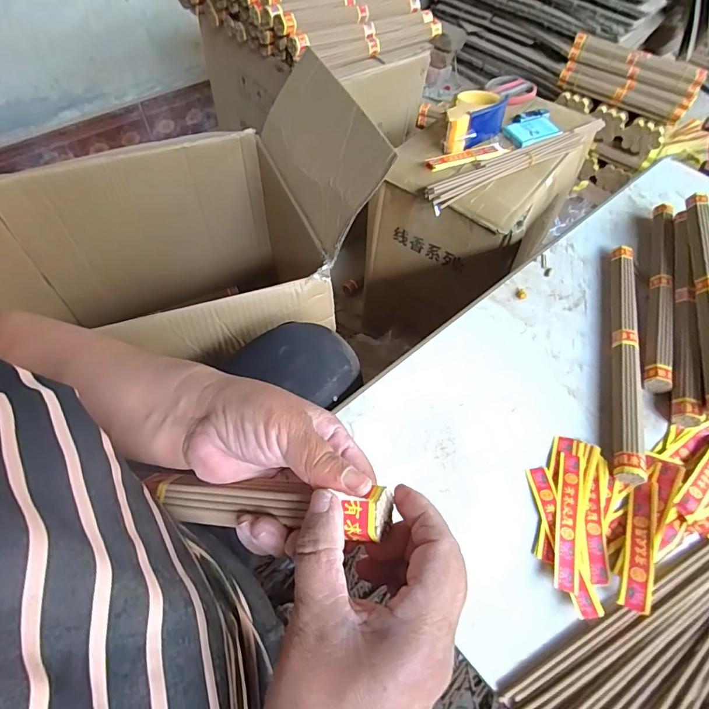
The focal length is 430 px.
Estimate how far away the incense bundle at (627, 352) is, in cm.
47.5
